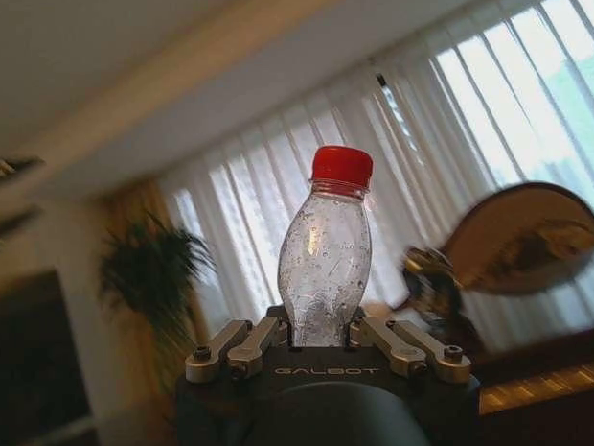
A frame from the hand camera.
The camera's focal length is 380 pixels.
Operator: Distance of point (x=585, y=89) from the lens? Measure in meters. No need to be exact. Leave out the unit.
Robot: 2.30
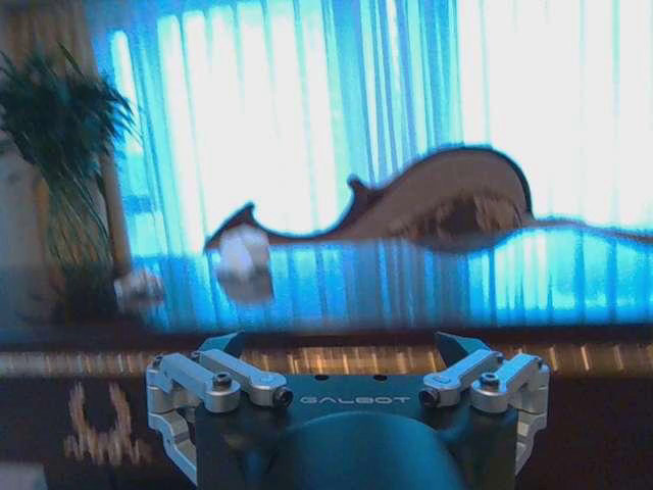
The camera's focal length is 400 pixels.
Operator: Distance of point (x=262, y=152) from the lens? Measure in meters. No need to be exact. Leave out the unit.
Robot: 1.94
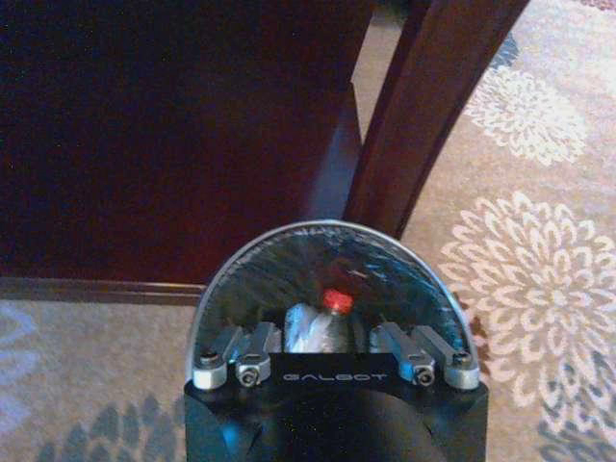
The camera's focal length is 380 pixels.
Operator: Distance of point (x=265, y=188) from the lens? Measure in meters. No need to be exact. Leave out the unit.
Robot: 0.59
